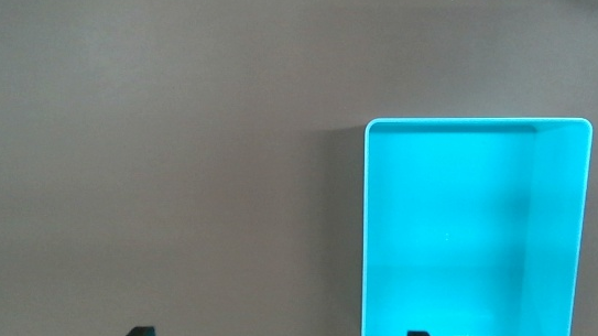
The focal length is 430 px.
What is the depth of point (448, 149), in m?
0.555
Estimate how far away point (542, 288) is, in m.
0.548
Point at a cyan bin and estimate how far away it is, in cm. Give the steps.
Pixel: (476, 199)
Opposite edges: (364, 251), (577, 255)
Size in the image = √((577 - 364)² + (255 - 251)²) = 213 px
True size ≈ 25.5 cm
Depth = focal length · true size / size in the image = 430 · 25.5 / 213 = 51.5 cm
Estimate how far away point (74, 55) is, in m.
0.546
